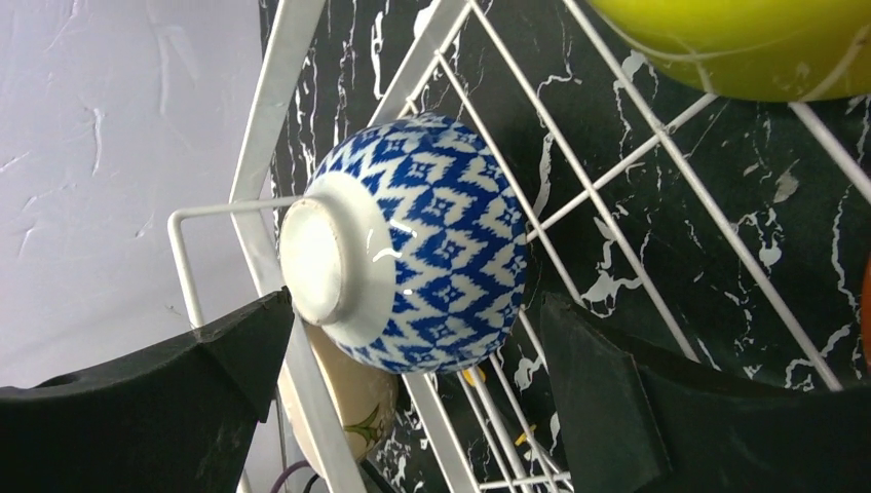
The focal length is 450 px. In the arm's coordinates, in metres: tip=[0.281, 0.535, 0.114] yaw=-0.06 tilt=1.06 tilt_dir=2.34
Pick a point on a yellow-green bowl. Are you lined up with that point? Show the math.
Yellow-green bowl: pixel (760, 50)
Spot straight below the gripper: (425, 300)
Error right in the picture ~ 0.084 m
Error up in the picture ~ 0.069 m
Picture right, in the arm's axes = (cos(yaw), sin(yaw)) = (cos(-0.06), sin(-0.06)) = (0.998, -0.060)
Picture up, in the arm's axes = (-sin(yaw), cos(yaw)) = (0.060, 0.998)
Move = error right * picture right + error up * picture up = 0.084 * (0.998, -0.060) + 0.069 * (0.060, 0.998) = (0.088, 0.064) m
Goal = tip + move = (0.281, 0.535) + (0.088, 0.064) = (0.369, 0.599) m
Length of the move = sqrt(0.088**2 + 0.064**2) = 0.109 m
Lined up (within 0.02 m)? 0.109 >= 0.02, so no
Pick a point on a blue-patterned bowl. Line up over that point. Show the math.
Blue-patterned bowl: pixel (404, 240)
Spot straight below the gripper: (425, 300)
Error right in the picture ~ -0.006 m
Error up in the picture ~ 0.021 m
Picture right, in the arm's axes = (cos(yaw), sin(yaw)) = (cos(-0.06), sin(-0.06)) = (0.998, -0.060)
Picture up, in the arm's axes = (-sin(yaw), cos(yaw)) = (0.060, 0.998)
Move = error right * picture right + error up * picture up = -0.006 * (0.998, -0.060) + 0.021 * (0.060, 0.998) = (-0.005, 0.021) m
Goal = tip + move = (0.281, 0.535) + (-0.005, 0.021) = (0.276, 0.556) m
Length of the move = sqrt((-0.005)**2 + 0.021**2) = 0.022 m
Already lined up (within 0.02 m)? 0.022 >= 0.02, so no
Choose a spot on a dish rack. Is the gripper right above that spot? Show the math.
Dish rack: pixel (394, 102)
Spot straight below the gripper: (425, 300)
Error right in the picture ~ -0.060 m
Error up in the picture ~ 0.071 m
Picture right, in the arm's axes = (cos(yaw), sin(yaw)) = (cos(-0.06), sin(-0.06)) = (0.998, -0.060)
Picture up, in the arm's axes = (-sin(yaw), cos(yaw)) = (0.060, 0.998)
Move = error right * picture right + error up * picture up = -0.060 * (0.998, -0.060) + 0.071 * (0.060, 0.998) = (-0.056, 0.074) m
Goal = tip + move = (0.281, 0.535) + (-0.056, 0.074) = (0.225, 0.609) m
Length of the move = sqrt((-0.056)**2 + 0.074**2) = 0.093 m
Lined up (within 0.02 m)? 0.093 >= 0.02, so no
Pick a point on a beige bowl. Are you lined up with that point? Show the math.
Beige bowl: pixel (361, 385)
Spot straight below the gripper: (425, 300)
Error right in the picture ~ -0.128 m
Error up in the picture ~ -0.106 m
Picture right, in the arm's axes = (cos(yaw), sin(yaw)) = (cos(-0.06), sin(-0.06)) = (0.998, -0.060)
Picture up, in the arm's axes = (-sin(yaw), cos(yaw)) = (0.060, 0.998)
Move = error right * picture right + error up * picture up = -0.128 * (0.998, -0.060) + (-0.106) * (0.060, 0.998) = (-0.134, -0.098) m
Goal = tip + move = (0.281, 0.535) + (-0.134, -0.098) = (0.147, 0.437) m
Length of the move = sqrt((-0.134)**2 + (-0.098)**2) = 0.166 m
Lined up (within 0.02 m)? 0.166 >= 0.02, so no
